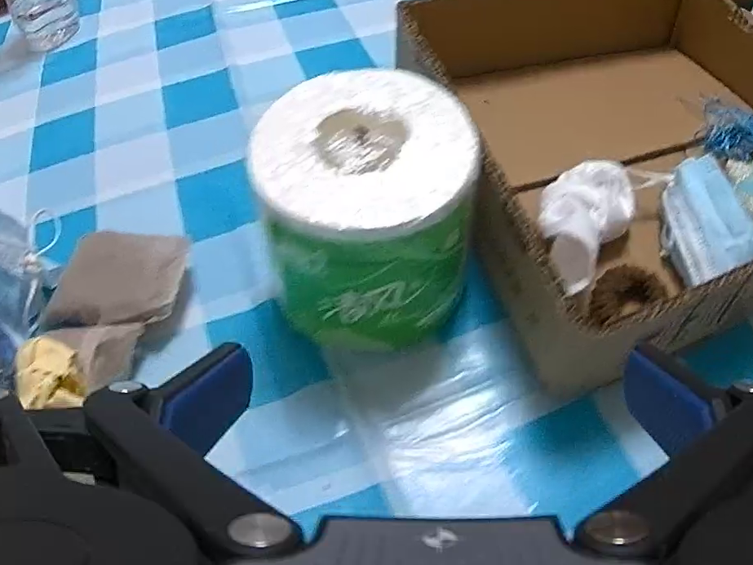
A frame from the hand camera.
Query: After mirroring the image left-to-right, would the toilet roll sit to the right or left of the blue tassel?
Result: Right
Query: After rotating the image a quarter turn to the right, would the blue tassel sit above or below the toilet roll?
Result: Below
Query: In a top-to-bottom list of what's in the photo, would the blue tassel be placed after the blue face mask?
Result: No
